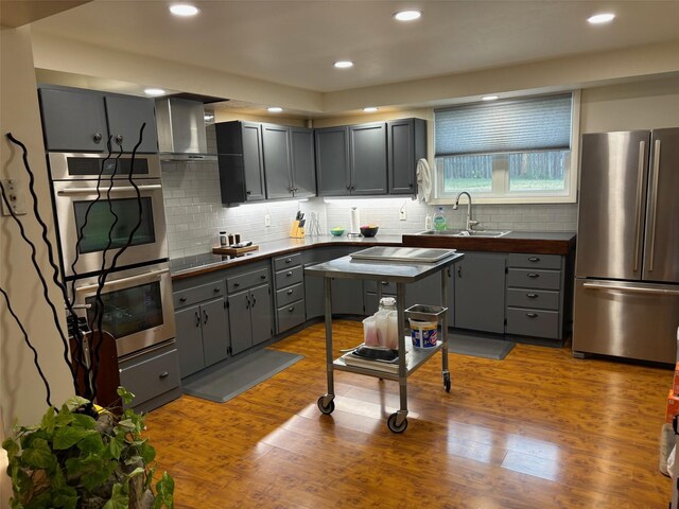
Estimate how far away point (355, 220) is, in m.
5.699
